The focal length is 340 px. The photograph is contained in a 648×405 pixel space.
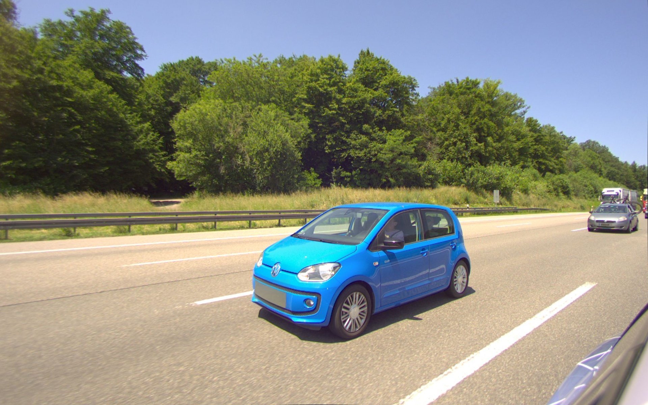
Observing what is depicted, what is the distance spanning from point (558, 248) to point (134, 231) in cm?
1689

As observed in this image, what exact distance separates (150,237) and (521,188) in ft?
201

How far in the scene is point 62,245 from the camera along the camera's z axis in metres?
11.3

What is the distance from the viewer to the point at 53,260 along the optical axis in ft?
27.4

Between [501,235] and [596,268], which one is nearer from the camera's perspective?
[596,268]

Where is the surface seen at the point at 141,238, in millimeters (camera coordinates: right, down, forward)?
(-7123, 1534, 13392)

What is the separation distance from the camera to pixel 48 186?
26529 millimetres

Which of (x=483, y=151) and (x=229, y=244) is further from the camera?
(x=483, y=151)

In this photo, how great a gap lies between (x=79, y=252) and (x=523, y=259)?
12.3 m

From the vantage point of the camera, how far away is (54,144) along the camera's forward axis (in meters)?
28.3

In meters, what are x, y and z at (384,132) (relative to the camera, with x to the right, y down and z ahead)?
(7.83, -7.66, 40.27)

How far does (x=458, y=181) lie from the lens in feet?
165

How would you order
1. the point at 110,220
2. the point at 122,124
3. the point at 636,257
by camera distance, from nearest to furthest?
the point at 636,257 < the point at 110,220 < the point at 122,124

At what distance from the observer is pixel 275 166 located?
3278 cm

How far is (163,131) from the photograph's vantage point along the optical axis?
51269 millimetres

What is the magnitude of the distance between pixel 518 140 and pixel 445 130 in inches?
1291

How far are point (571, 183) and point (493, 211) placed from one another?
45610mm

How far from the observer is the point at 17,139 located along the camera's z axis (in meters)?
25.0

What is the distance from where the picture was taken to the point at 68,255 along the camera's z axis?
29.8 ft

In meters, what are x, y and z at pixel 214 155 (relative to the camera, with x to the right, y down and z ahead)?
(-10.25, -4.00, 32.61)

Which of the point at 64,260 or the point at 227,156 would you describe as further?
the point at 227,156

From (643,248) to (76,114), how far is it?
129 feet

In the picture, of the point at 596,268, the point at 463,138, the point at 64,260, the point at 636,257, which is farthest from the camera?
the point at 463,138
